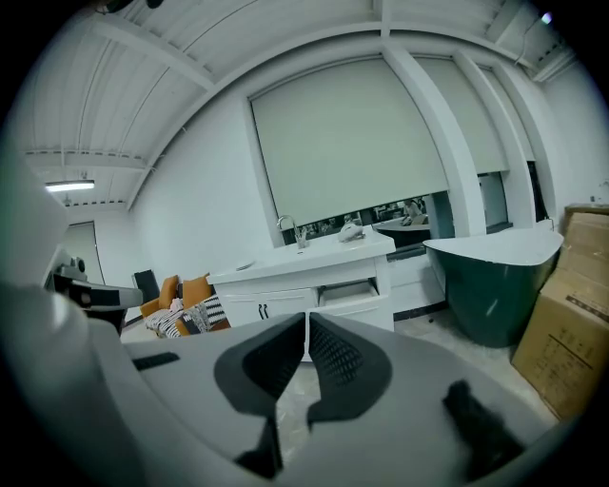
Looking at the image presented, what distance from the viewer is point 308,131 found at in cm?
114.6

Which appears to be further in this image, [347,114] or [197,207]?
[197,207]

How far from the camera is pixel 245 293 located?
76.0cm

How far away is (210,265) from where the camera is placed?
1.479m

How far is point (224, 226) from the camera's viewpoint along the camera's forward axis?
133.1cm

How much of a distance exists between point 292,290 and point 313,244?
1.485 ft

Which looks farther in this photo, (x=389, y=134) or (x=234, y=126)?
(x=234, y=126)

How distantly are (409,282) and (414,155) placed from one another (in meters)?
1.050

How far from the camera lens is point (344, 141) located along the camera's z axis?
1.081 m

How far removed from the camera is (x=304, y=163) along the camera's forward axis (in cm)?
120.9

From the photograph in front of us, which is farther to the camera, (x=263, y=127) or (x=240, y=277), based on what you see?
(x=263, y=127)

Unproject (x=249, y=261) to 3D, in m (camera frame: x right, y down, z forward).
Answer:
(-0.418, 0.135, 1.022)

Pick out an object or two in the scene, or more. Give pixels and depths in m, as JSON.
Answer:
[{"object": "drawer", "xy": [351, 294], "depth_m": 0.697}]

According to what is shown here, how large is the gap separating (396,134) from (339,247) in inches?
45.16

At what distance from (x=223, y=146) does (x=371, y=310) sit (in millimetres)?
1821

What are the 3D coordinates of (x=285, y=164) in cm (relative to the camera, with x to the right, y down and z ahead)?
(-19.1, -75.1, 125.9)

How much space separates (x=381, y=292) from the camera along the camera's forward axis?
553 mm

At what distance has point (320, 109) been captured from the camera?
42.36 inches
